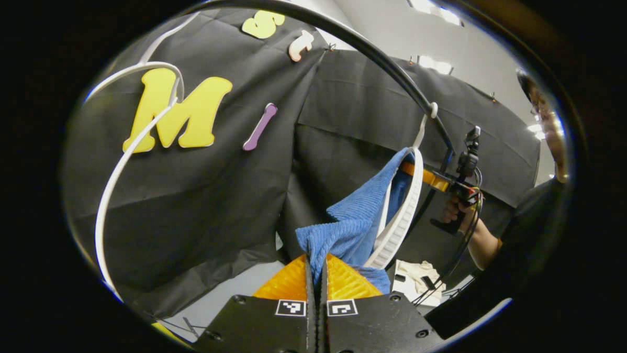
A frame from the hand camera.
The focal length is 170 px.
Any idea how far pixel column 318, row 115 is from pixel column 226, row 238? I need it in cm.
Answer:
96 cm
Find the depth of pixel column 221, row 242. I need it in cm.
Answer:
78 cm
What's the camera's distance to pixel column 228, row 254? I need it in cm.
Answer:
90 cm
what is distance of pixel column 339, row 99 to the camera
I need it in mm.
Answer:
828 mm
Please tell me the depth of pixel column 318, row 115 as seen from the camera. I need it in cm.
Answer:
89 cm
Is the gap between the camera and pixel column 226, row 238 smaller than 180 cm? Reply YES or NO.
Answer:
YES
